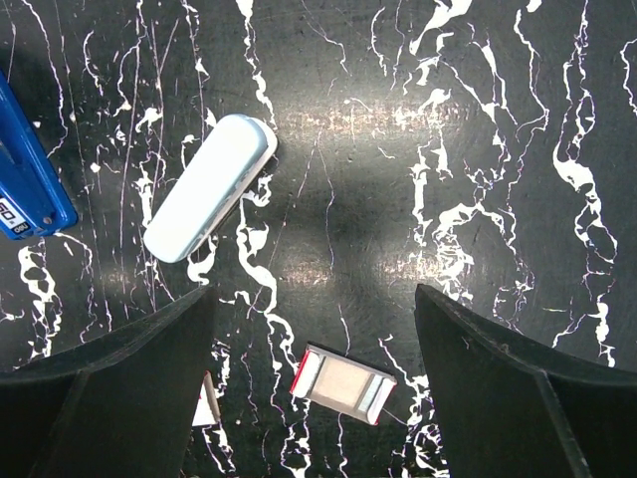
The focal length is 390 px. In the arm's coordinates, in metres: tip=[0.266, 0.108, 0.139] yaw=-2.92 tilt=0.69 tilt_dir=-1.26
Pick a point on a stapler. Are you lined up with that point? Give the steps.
Stapler: pixel (36, 208)
Where the gripper would land, going straight down: (330, 239)
Gap right in the picture ≈ -0.192 m
Gap up in the picture ≈ 0.024 m
Picture right, in the arm's axes = (cos(yaw), sin(yaw)) = (cos(-2.92), sin(-2.92)) = (-0.976, -0.220)
Picture up, in the arm's axes = (-sin(yaw), cos(yaw)) = (0.220, -0.976)
Move = gap right × picture right + gap up × picture up = -0.192 × (-0.976, -0.220) + 0.024 × (0.220, -0.976) = (0.193, 0.019) m
New position = tip + move = (0.266, 0.108) + (0.193, 0.019) = (0.459, 0.127) m
Distance to move = √(0.193² + 0.019²) = 0.194 m
Lined up (within 0.02 m)? 0.194 ≥ 0.02, so no
